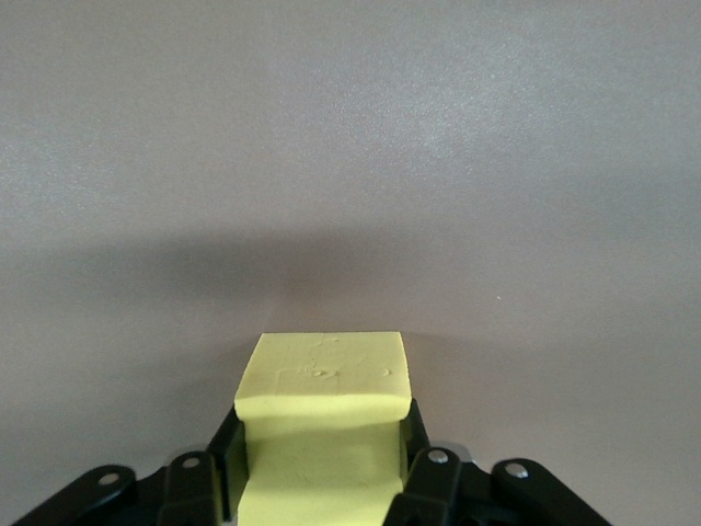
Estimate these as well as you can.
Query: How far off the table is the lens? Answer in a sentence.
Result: The camera is at 18.0 centimetres.
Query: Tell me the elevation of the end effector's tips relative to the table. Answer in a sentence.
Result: The drop is 3.0 centimetres.
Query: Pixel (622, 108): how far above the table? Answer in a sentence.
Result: It's 0.0 centimetres up.
